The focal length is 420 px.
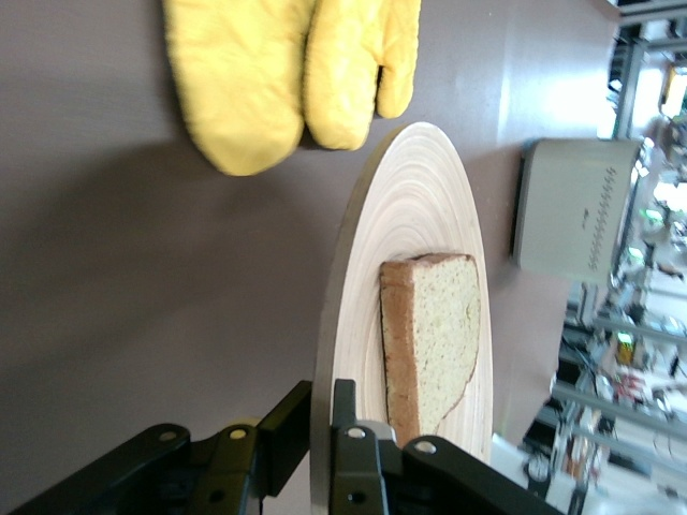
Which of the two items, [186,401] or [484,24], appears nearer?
[186,401]

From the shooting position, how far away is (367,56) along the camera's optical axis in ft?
1.06

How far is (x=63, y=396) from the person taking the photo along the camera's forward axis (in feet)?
0.74

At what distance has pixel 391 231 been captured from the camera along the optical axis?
0.22 m

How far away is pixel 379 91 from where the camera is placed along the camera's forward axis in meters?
0.37

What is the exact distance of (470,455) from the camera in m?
0.11

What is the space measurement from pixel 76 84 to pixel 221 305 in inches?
6.16

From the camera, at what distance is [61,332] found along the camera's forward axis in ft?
0.72

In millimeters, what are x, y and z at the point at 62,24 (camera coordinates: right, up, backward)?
(-134, 112, -194)

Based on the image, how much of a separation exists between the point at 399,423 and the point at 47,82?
0.810 feet

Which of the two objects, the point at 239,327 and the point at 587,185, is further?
the point at 587,185

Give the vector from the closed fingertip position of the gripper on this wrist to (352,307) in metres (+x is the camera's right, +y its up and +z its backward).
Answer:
(0.013, 0.042, -0.025)

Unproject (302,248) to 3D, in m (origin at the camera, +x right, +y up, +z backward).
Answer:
(-0.037, 0.012, -0.349)

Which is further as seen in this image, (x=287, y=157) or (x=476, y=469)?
(x=287, y=157)

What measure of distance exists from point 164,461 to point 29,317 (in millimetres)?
155

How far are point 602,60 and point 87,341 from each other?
1.30 meters

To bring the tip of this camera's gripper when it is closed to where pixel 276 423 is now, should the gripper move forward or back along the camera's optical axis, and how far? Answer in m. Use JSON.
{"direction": "back", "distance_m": 0.042}

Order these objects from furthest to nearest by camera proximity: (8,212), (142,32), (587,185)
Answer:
(587,185) → (142,32) → (8,212)

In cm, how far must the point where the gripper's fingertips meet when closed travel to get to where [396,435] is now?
8.7

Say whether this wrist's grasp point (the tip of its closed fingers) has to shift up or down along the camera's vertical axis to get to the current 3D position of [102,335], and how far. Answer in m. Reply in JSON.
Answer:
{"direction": "up", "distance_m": 0.021}

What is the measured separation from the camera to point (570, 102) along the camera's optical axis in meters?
0.91

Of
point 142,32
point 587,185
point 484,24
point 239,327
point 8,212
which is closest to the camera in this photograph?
point 8,212

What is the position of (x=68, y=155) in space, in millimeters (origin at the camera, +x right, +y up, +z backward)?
(-139, 54, -206)

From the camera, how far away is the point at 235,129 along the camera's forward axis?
0.845ft

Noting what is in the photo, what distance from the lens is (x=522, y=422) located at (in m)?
1.15

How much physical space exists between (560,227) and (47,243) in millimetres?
712

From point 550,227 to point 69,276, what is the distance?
703mm
